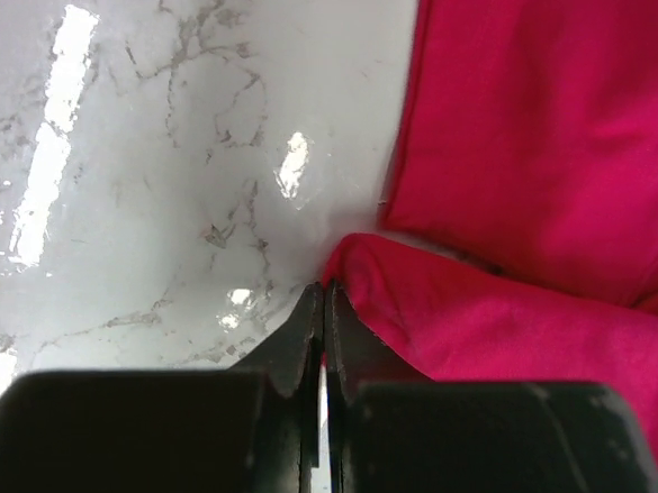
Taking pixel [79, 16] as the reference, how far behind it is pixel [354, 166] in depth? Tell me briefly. Around 3.9 centimeters deeper.
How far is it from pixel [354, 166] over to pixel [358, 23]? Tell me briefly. 4.1 centimeters or so.
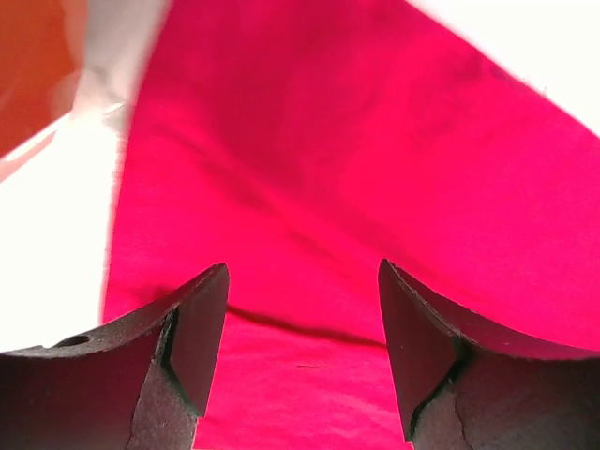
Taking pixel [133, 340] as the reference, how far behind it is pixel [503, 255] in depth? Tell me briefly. Around 14.9 centimeters deeper.
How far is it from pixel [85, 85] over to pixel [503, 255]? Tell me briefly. 23.6 centimeters or so.
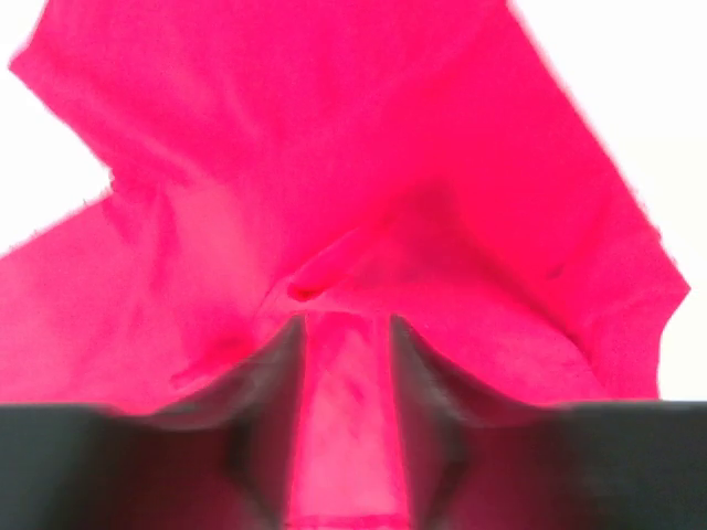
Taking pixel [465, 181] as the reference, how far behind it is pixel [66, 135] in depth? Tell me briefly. Around 4.4 centimeters deeper.
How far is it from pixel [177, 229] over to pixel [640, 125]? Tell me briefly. 22.3 centimeters or so.
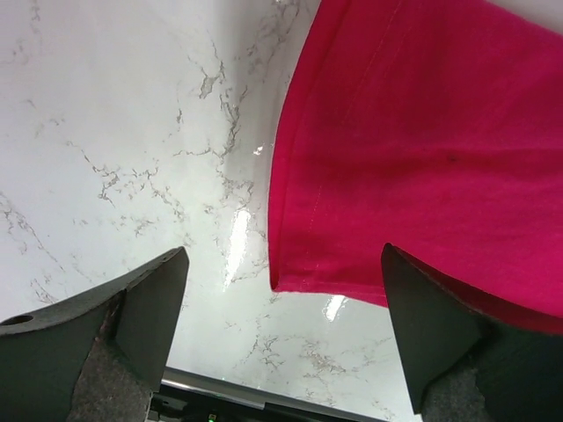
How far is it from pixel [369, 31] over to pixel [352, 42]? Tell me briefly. 0.7 centimeters or so.
